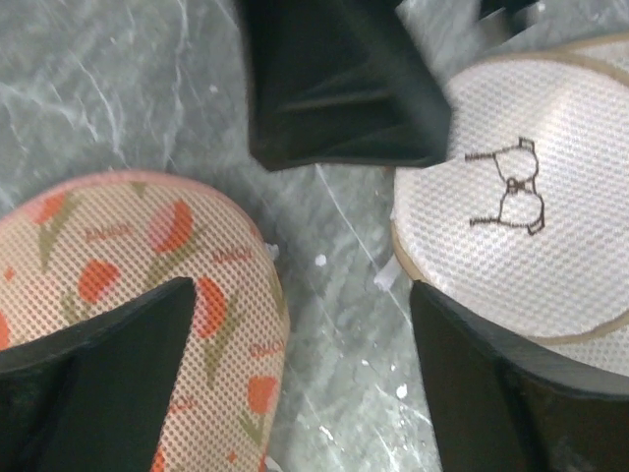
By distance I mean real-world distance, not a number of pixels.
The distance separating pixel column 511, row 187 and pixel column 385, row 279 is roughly 9 cm.
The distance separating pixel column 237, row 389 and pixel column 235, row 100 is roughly 18 cm.
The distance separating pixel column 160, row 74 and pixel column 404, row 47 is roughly 23 cm.
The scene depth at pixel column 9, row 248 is 21 cm.
